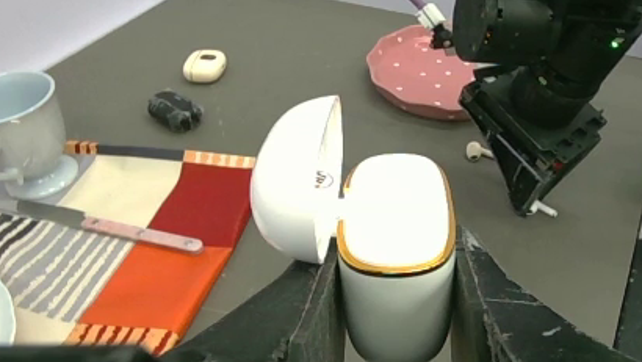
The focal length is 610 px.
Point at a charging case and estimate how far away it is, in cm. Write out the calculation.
Pixel: (392, 218)
Edges: (282, 118), (448, 320)
Span in pixels = sqrt((448 - 282)**2 + (320 - 118)**2) = 261 px
True span ~ 5.2 cm
Depth = focal length * true span / span in pixels = 610 * 5.2 / 261 = 12.2 cm
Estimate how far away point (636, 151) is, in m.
0.615
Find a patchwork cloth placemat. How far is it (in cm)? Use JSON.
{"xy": [82, 287], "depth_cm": 48.2}
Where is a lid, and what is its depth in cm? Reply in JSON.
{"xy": [298, 166], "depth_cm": 11.3}
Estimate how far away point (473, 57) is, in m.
0.393
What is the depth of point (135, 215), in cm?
54.3
